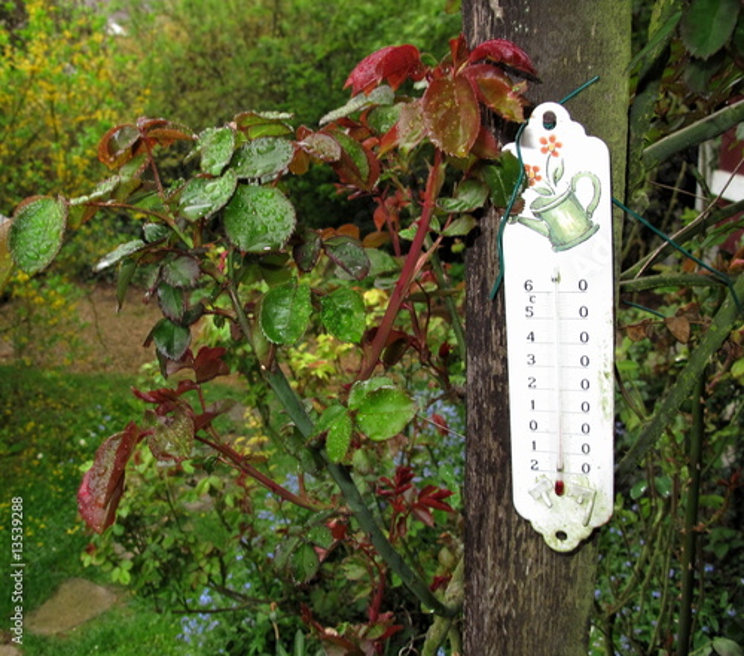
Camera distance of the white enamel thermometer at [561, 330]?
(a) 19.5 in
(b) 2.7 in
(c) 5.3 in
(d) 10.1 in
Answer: a
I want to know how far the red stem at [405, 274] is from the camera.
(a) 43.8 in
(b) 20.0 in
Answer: b
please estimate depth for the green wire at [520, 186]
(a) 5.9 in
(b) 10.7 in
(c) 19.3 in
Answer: c
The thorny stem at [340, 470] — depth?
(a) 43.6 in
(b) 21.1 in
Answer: b
